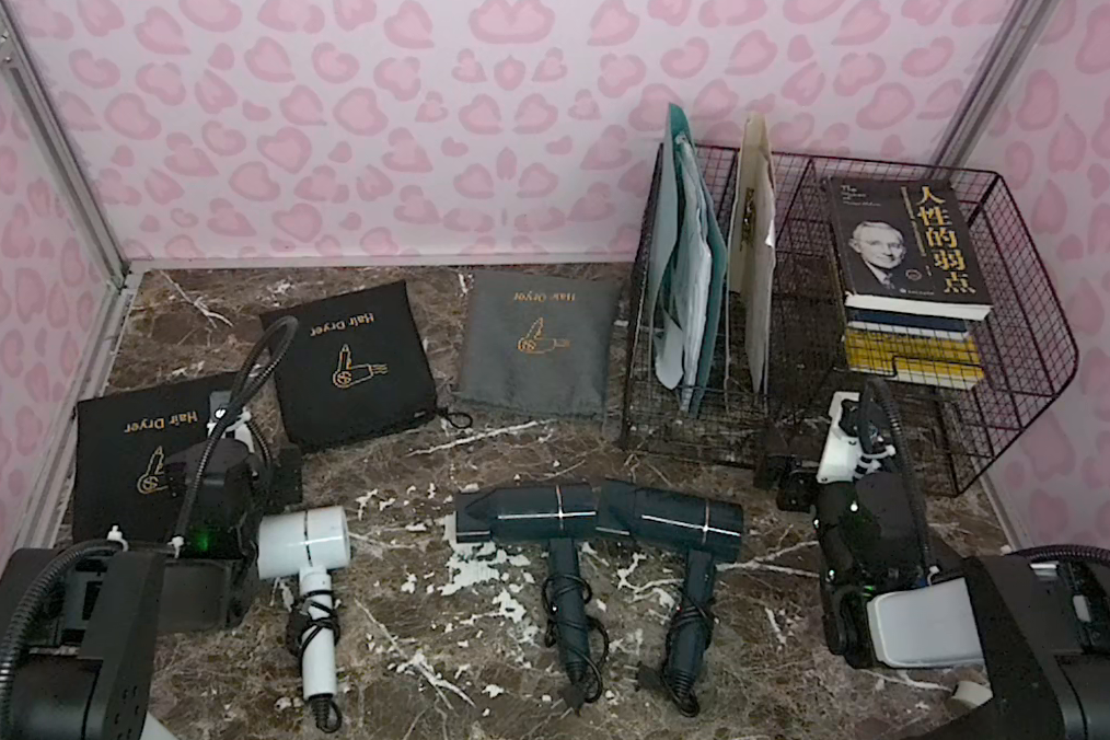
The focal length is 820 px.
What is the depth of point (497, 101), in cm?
107.5
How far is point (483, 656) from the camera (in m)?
0.870
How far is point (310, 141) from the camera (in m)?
1.116
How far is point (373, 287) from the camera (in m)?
1.205
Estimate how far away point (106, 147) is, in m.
1.118
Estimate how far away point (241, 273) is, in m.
1.239
